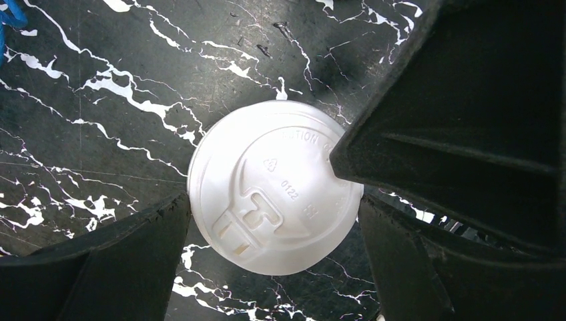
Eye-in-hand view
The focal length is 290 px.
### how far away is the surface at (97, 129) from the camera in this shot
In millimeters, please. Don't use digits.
two hundred twenty-six millimetres

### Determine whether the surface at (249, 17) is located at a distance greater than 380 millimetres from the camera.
nope

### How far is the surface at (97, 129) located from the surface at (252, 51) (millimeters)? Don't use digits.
one hundred thirty-seven millimetres

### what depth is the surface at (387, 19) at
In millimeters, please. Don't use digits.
two hundred twenty-seven millimetres

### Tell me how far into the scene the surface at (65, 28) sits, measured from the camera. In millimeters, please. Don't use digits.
two hundred eight millimetres

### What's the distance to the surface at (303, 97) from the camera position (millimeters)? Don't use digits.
two hundred thirty-five millimetres

